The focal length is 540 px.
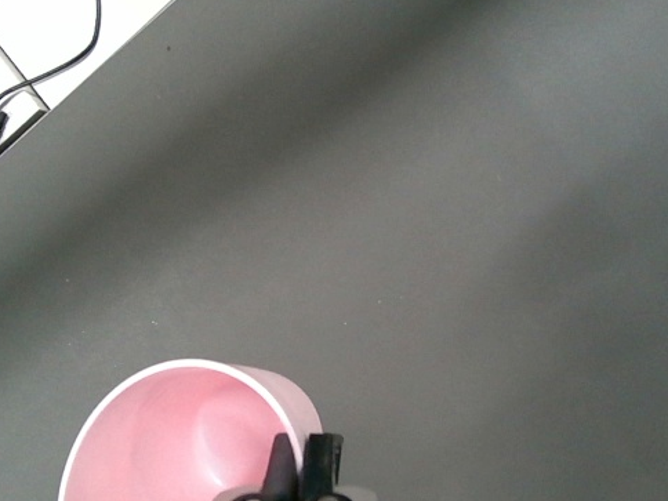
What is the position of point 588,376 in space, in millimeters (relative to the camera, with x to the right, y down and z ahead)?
(263, 130, 543)

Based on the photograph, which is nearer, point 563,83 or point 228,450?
point 228,450

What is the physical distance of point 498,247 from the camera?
1.781 feet

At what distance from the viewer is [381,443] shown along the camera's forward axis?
22.25 inches

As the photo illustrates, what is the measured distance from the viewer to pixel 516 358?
0.548m

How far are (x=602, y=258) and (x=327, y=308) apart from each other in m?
0.282

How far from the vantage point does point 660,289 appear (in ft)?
1.748

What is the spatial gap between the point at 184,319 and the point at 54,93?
0.280 m

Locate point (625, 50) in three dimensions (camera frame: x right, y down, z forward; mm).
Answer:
(279, -191, 522)

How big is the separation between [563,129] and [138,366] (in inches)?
20.03

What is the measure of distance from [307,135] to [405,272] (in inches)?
6.76

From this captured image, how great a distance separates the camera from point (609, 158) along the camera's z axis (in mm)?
529

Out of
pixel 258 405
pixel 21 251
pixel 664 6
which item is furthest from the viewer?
pixel 21 251

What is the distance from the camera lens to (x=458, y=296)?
21.62 inches

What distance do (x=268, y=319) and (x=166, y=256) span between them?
0.129 meters

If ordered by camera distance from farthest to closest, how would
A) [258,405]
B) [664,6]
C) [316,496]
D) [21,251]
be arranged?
[21,251]
[664,6]
[258,405]
[316,496]

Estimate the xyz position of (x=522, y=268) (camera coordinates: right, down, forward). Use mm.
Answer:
(191, 19, 542)

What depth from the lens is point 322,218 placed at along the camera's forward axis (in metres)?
0.556

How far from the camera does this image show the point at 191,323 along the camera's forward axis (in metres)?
0.574

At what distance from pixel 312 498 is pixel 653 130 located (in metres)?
0.541

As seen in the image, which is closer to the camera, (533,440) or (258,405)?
(258,405)

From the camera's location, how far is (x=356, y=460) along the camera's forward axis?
568 millimetres

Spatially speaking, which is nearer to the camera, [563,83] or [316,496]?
[316,496]
